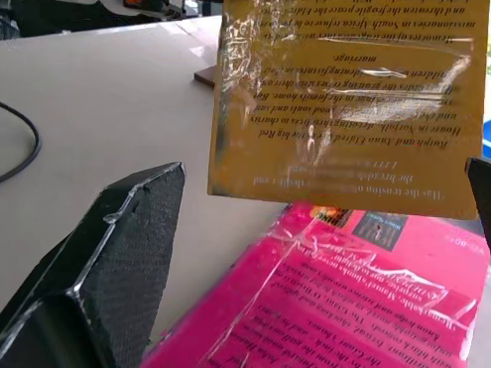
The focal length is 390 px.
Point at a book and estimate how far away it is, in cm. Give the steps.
Pixel: (349, 92)
Endpoints: (221, 34), (485, 56)
Size in pixels = sqrt((485 - 221)^2 + (56 - 34)^2) = 265 px
Real size: about 13.7 cm
Depth = focal length * real size / size in pixels = 390 * 13.7 / 265 = 20.2 cm
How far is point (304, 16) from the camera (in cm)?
21.0
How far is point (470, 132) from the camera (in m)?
0.188
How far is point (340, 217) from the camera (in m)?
0.287
